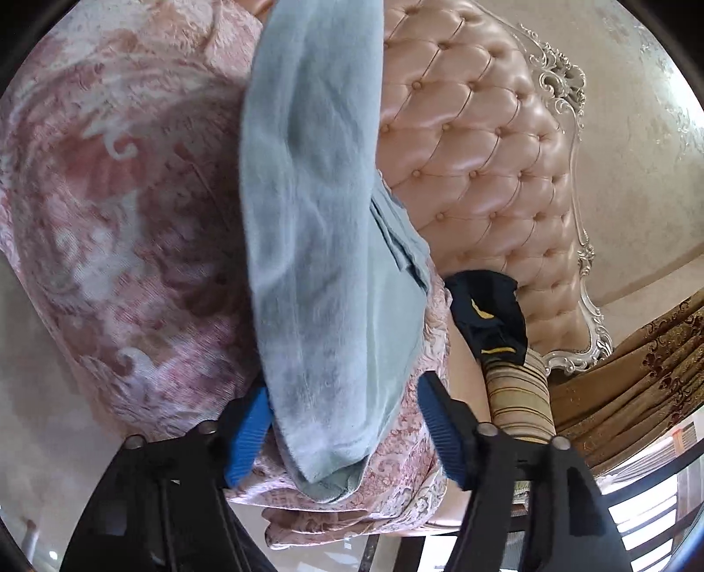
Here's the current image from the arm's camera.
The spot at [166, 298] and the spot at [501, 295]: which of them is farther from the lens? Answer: Looking at the spot at [166, 298] and the spot at [501, 295], the one further back is the spot at [501, 295].
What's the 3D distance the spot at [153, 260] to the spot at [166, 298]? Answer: The direct distance between the spot at [153, 260] and the spot at [166, 298] works out to 1.9 centimetres.
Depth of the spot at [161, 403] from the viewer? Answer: The spot at [161, 403] appears at a camera distance of 10.3 centimetres.
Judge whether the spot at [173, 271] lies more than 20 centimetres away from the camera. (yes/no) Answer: No
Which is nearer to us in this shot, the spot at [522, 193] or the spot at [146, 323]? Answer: In this photo, of the spot at [522, 193] and the spot at [146, 323], the one closer to the camera is the spot at [146, 323].
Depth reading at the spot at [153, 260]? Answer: The distance between the lens and the spot at [153, 260] is 10.1 centimetres.
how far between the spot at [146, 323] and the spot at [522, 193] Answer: The 3D distance between the spot at [146, 323] and the spot at [522, 193] comes to 82.3 centimetres.
